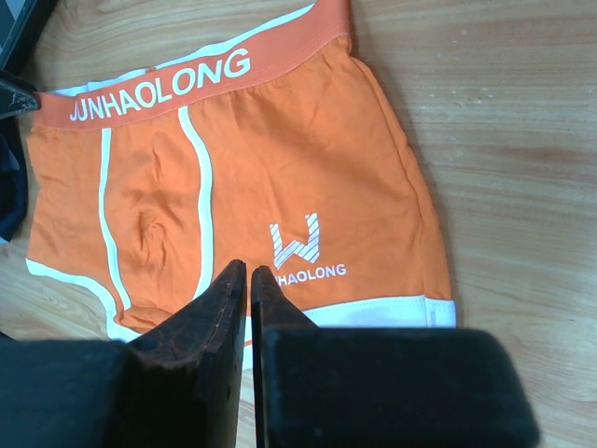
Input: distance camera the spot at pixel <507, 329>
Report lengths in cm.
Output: 20.1 cm
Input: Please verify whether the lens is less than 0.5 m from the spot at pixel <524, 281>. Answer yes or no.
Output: Yes
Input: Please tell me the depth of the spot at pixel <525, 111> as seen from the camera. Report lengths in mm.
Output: 183 mm
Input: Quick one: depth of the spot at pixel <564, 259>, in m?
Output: 0.186 m
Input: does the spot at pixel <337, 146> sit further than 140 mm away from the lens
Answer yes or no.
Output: Yes
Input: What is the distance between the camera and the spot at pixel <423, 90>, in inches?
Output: 7.9 in
